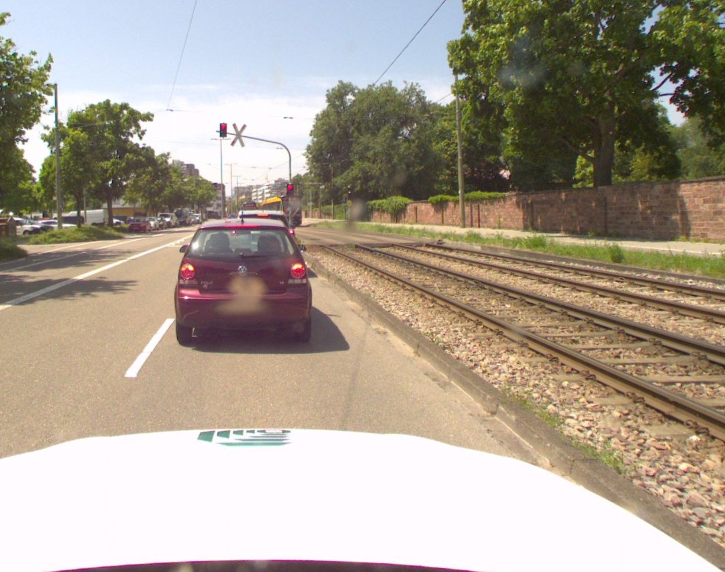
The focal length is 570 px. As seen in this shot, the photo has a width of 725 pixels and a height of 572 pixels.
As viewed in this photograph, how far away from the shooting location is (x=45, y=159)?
1742 inches

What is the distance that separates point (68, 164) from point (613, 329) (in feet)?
124

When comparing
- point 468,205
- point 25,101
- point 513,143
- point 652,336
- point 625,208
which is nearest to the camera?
point 652,336

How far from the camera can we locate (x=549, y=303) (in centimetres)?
999

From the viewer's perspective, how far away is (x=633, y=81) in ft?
90.0

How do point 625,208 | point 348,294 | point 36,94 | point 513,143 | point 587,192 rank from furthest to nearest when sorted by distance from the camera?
1. point 513,143
2. point 587,192
3. point 625,208
4. point 36,94
5. point 348,294

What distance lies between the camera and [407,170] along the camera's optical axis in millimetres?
68037

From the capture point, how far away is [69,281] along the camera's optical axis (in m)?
12.0

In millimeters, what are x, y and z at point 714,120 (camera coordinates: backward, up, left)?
(-27073, 7000, -14164)

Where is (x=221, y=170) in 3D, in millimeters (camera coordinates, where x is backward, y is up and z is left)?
(-63501, 13099, 16493)

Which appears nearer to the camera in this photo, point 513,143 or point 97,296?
point 97,296

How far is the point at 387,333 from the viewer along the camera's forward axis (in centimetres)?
772

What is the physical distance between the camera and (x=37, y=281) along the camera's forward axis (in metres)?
12.2

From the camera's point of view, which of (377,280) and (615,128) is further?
(615,128)

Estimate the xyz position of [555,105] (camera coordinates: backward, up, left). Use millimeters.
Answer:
(-22426, 6630, -6755)

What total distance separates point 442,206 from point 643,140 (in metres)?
19.7

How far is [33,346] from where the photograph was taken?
611 cm

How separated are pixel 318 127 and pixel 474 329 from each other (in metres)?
66.9

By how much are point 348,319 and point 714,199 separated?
16.5m

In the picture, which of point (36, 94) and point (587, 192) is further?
point (587, 192)

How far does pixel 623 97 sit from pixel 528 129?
4766 mm

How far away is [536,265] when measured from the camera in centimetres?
1680

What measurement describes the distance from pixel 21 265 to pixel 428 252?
14.1 m
